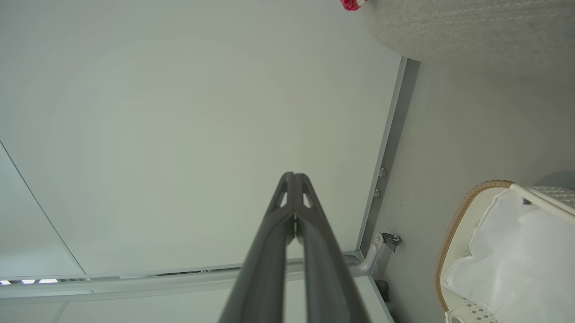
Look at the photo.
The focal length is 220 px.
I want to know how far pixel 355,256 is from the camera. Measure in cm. 98.3 cm.
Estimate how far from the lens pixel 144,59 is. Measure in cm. 55.5 cm.
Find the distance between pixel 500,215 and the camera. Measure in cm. 35.9 cm.
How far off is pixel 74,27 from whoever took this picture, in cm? 49.6 cm.
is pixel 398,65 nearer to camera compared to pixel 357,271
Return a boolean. True
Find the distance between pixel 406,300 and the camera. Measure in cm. 76.3 cm.
